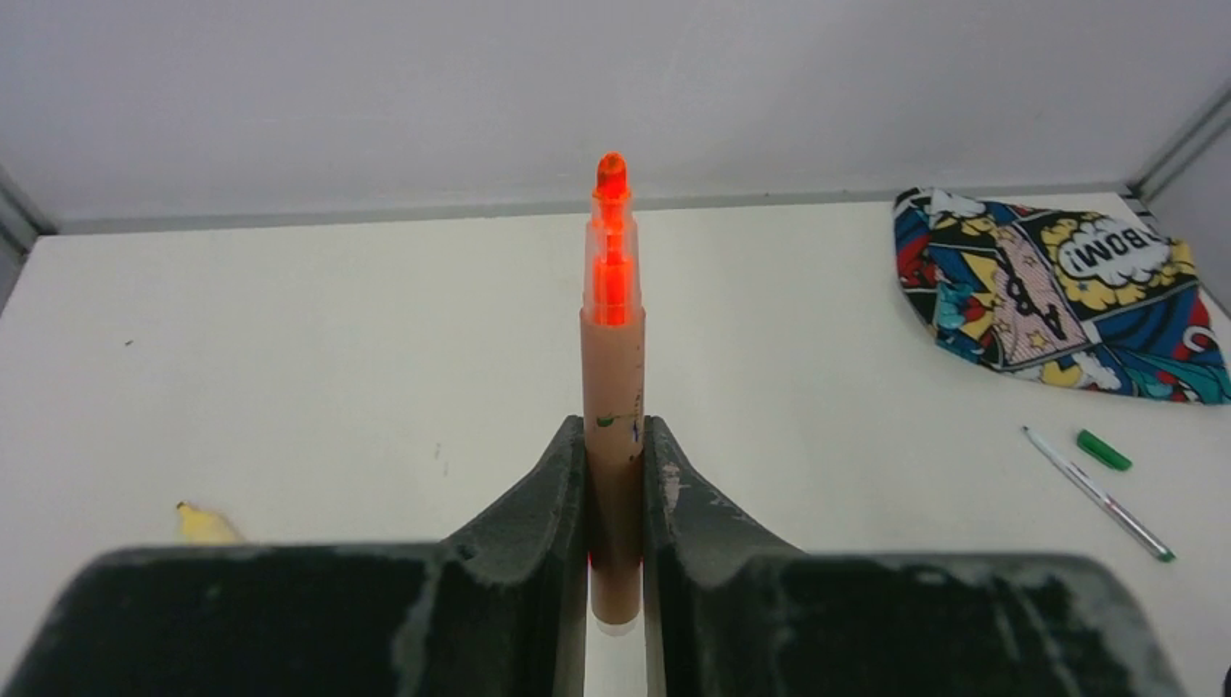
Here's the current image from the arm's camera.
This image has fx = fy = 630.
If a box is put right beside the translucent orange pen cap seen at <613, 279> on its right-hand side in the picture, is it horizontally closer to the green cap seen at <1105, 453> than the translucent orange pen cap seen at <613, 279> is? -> yes
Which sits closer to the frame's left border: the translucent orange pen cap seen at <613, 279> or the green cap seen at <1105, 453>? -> the translucent orange pen cap
